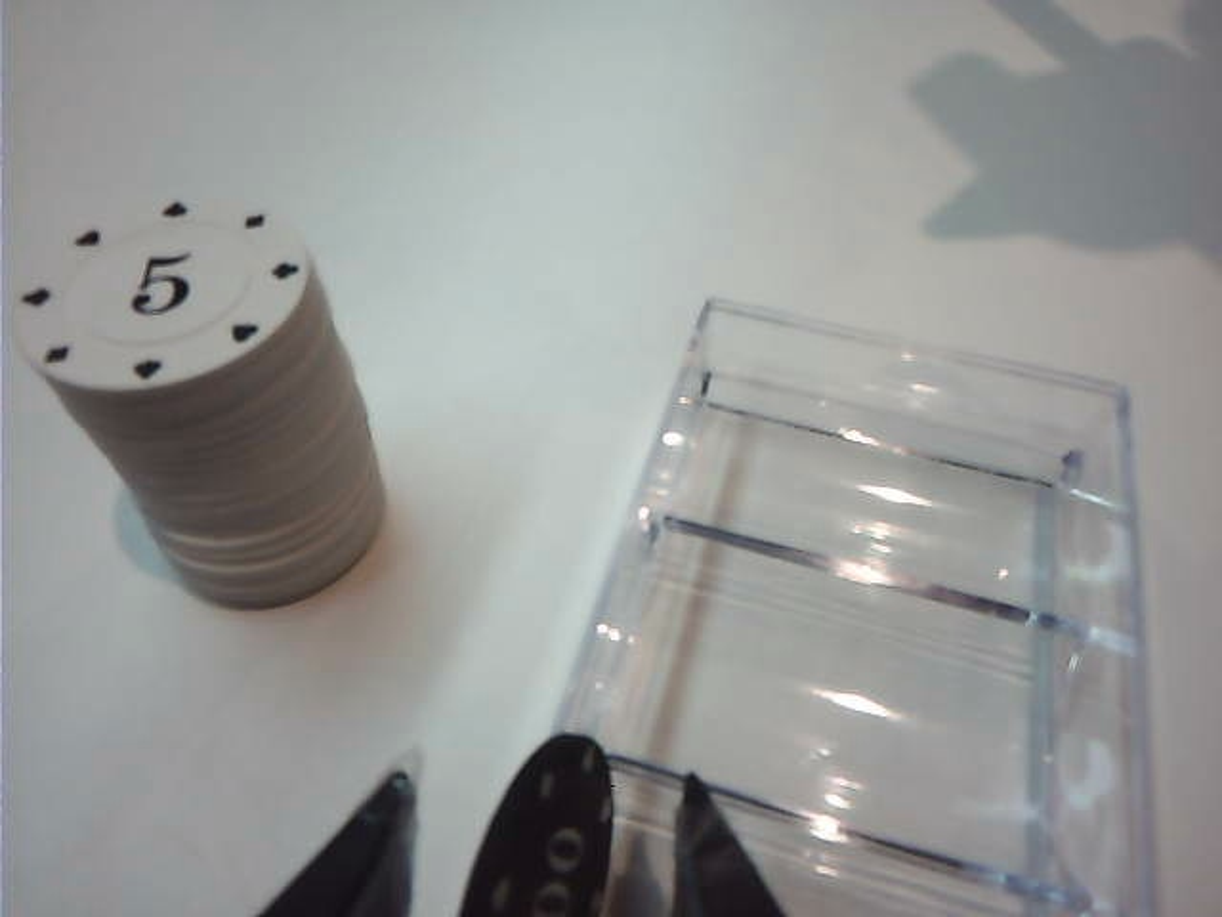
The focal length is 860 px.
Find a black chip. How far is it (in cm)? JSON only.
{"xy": [548, 849], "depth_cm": 9.7}
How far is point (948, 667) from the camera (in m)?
0.146
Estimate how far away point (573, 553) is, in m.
0.157
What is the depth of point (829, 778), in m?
0.134
